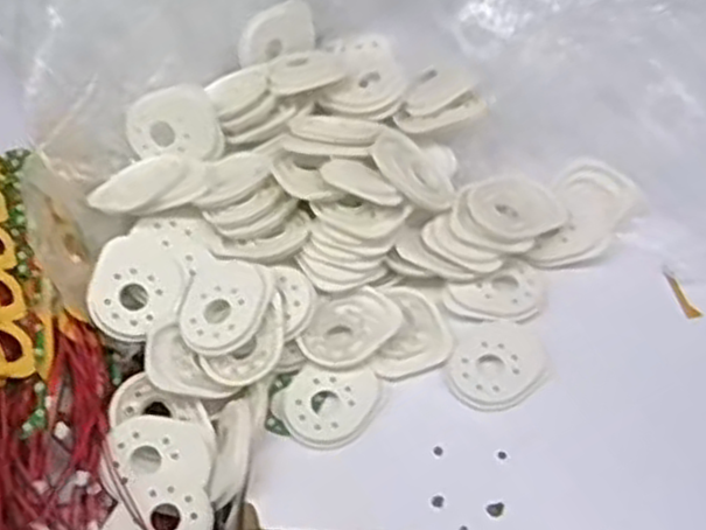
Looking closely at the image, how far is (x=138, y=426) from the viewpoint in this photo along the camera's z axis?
452 millimetres

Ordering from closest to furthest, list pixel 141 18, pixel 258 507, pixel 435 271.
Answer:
pixel 258 507, pixel 435 271, pixel 141 18

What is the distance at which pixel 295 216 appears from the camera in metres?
0.514

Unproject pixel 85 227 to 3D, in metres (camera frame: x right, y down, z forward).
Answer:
(-0.159, -0.021, 0.524)

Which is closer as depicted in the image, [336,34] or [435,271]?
[435,271]

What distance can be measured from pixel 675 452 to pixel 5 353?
388mm

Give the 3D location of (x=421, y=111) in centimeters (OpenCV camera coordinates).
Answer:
(4.3, -9.4, 54.7)

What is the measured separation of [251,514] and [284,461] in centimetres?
3.3

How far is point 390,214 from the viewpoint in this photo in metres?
0.503

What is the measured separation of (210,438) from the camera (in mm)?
462

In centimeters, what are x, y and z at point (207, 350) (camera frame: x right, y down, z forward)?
(-7.9, 4.7, 46.6)

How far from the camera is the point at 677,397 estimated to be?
508 millimetres

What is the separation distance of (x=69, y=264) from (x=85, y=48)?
154mm

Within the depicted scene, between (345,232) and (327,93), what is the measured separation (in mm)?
111

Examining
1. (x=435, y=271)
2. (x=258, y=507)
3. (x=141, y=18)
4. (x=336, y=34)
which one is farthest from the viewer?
(x=336, y=34)

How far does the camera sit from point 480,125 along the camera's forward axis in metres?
0.543

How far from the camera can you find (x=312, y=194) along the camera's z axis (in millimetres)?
500

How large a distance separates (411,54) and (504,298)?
20.9 cm

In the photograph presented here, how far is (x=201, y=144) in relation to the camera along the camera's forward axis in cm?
54.9

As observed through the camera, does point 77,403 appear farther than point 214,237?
No

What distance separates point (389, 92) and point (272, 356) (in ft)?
0.633

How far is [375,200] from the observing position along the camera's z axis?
50.3cm
